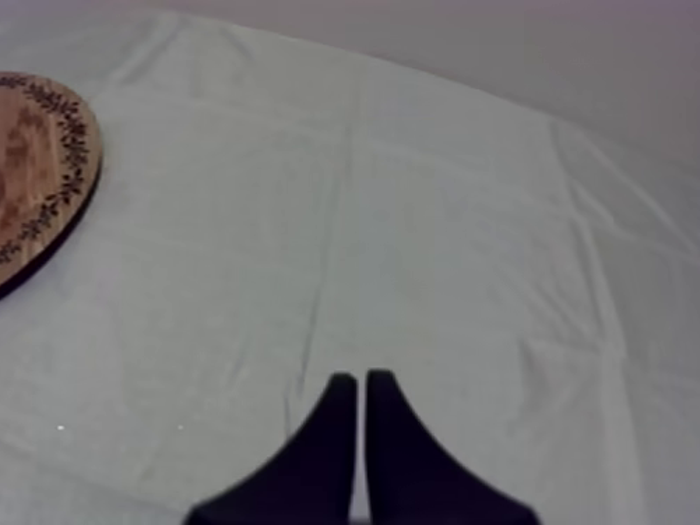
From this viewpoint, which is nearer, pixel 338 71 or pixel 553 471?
pixel 553 471

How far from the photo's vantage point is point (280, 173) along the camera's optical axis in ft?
1.405

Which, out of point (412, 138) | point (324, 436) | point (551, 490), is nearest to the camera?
point (324, 436)

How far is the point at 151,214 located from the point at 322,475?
0.339 meters

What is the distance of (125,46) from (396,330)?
43.6 cm

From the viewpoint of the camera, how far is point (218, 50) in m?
0.549

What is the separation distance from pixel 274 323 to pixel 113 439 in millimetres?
120

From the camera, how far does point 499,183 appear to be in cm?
48.2

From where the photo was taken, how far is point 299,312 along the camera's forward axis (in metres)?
0.335

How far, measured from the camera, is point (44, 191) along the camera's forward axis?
0.353 meters

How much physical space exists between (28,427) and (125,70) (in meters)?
0.384

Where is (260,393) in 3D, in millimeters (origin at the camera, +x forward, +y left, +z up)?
(289, 49, -71)

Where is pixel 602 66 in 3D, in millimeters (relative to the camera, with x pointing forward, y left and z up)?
(551, -290, 229)

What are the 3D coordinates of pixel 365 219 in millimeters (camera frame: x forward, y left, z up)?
(408, -12, 32)

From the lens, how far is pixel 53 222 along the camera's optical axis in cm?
33.2

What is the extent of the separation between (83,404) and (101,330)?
5.1 centimetres

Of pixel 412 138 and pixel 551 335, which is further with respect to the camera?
pixel 412 138

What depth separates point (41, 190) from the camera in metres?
0.354

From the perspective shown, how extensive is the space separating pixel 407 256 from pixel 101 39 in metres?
0.430

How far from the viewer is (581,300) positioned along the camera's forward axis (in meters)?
0.393

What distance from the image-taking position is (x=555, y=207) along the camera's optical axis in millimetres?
476

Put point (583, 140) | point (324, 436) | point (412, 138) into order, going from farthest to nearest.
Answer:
point (583, 140) > point (412, 138) > point (324, 436)

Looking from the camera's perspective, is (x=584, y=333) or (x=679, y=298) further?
(x=679, y=298)
